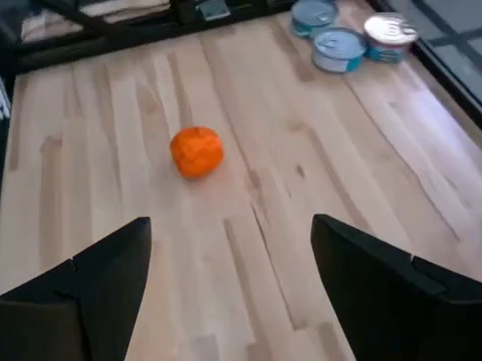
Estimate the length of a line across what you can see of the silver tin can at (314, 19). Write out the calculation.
True size ~ 7.6 cm
Opposite edges: (292, 19), (334, 19)
Size in pixels = 334 - 292 = 42 px
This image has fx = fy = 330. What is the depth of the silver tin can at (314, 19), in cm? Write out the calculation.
Depth = focal length * true size / size in pixels = 330 * 7.6 / 42 = 59.7 cm
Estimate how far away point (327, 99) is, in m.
0.54
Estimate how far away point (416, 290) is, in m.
0.06
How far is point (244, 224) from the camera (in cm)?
44.0
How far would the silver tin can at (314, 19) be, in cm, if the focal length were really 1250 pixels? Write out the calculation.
Depth = focal length * true size / size in pixels = 1250 * 7.6 / 42 = 226.2 cm
